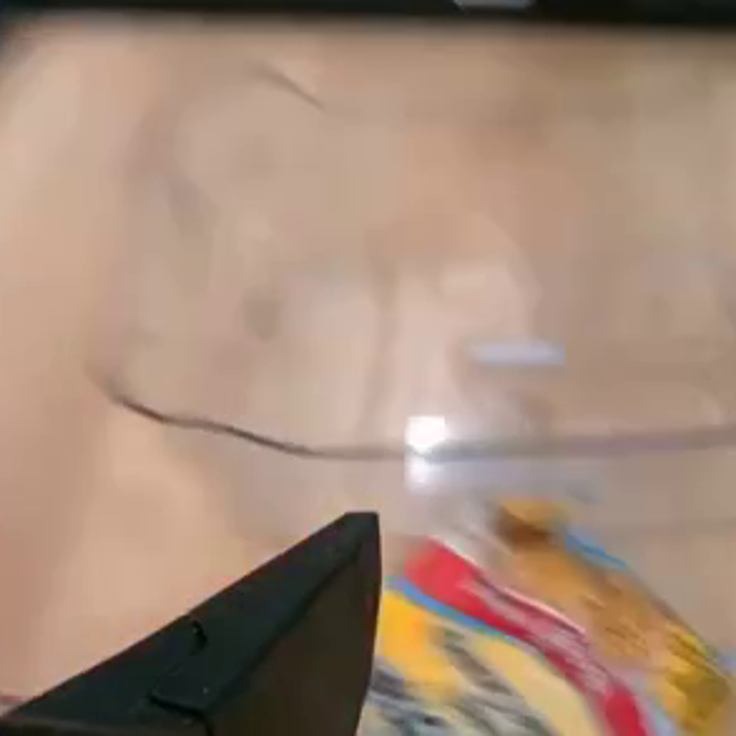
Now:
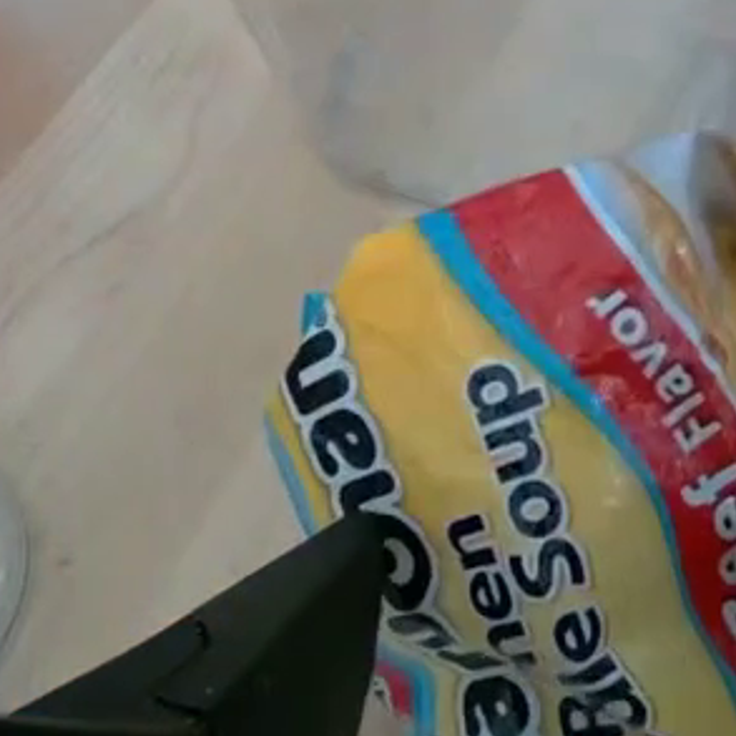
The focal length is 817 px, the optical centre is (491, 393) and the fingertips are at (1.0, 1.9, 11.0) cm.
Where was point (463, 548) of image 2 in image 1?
[456, 705]
